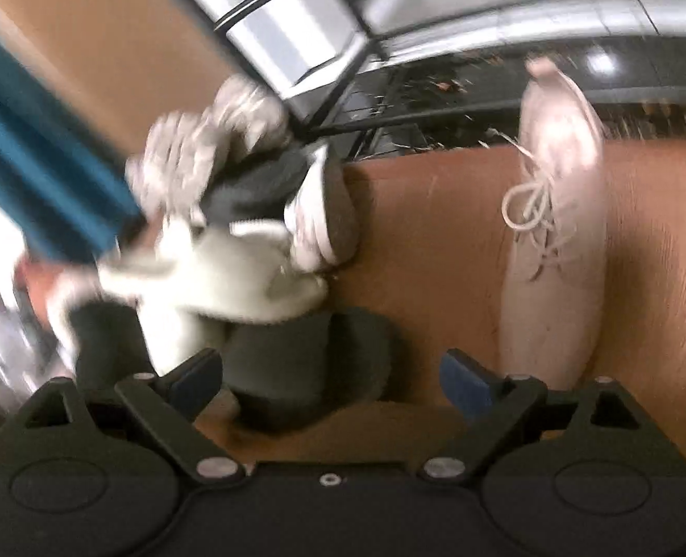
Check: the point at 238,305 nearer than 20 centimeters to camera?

nope

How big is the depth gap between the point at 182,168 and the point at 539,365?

approx. 16.4 centimeters

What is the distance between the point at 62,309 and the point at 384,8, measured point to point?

approx. 109.9 centimeters

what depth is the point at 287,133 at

approx. 47.3 centimeters

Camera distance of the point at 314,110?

approx. 53.8 centimeters

